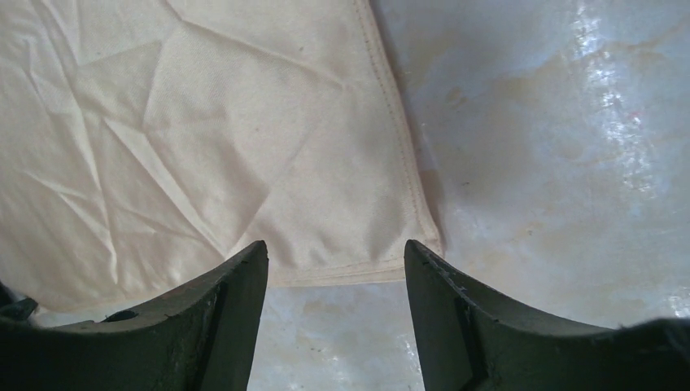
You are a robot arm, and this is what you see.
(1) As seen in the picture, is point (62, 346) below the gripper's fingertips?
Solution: yes
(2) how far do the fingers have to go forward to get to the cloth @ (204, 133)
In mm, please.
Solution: 83 millimetres
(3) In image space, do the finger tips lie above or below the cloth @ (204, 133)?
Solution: below
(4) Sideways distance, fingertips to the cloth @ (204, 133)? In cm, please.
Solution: left: 7.9 centimetres
